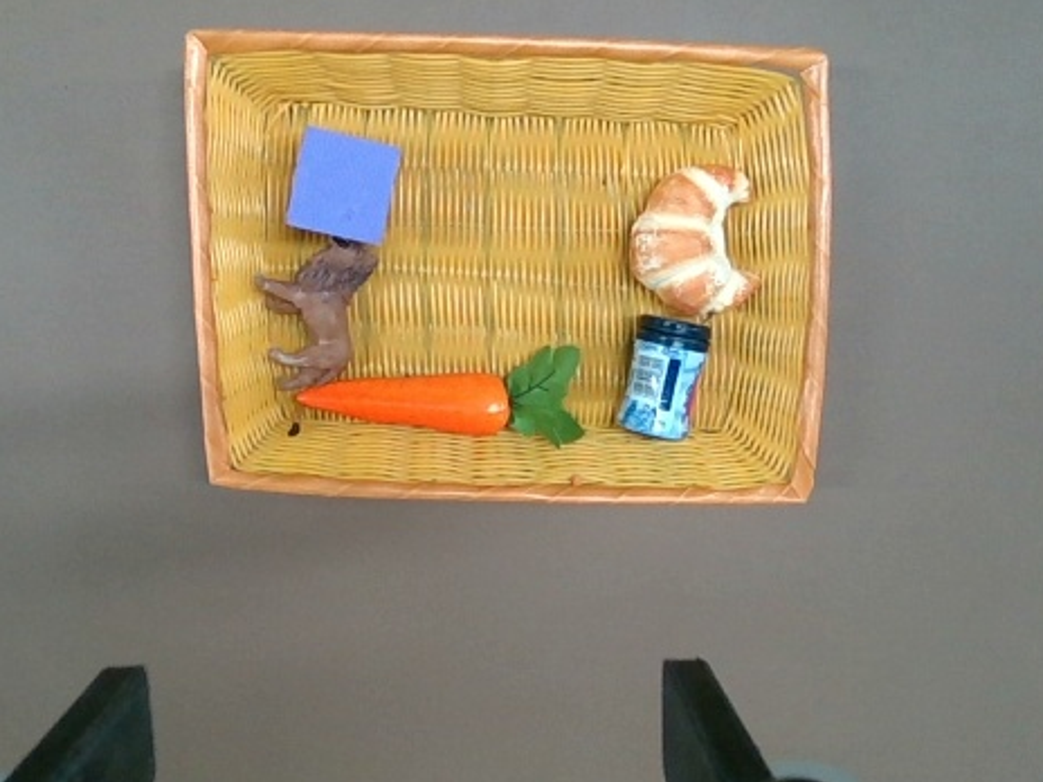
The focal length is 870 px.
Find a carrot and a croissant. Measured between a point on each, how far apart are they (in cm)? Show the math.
Carrot: at (479, 405), depth ≈ 58.3 cm
Croissant: at (679, 252), depth ≈ 55.7 cm
Offset across the image ≈ 16.2 cm
Depth offset = 58.3 − 55.7 = 2.6 cm
Straight-line distance = √(offset across the image² + depth offset²) = √(16.2² + 2.6²) = 16.4 cm
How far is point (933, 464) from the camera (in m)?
0.629
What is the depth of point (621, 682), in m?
0.643
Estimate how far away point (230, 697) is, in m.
0.639
